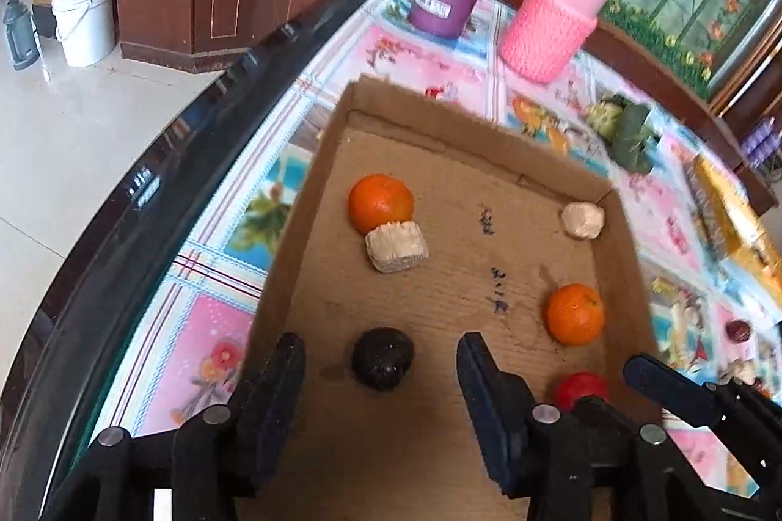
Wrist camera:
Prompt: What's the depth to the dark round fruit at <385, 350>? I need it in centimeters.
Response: 14.4cm, roughly.

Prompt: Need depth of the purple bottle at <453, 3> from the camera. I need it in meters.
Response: Roughly 0.322m.

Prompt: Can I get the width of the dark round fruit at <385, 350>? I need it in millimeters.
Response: It's about 23mm across.

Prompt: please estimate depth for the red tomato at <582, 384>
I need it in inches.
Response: 6.1in, roughly.

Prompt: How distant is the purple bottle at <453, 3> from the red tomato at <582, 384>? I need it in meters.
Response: Looks like 0.355m.

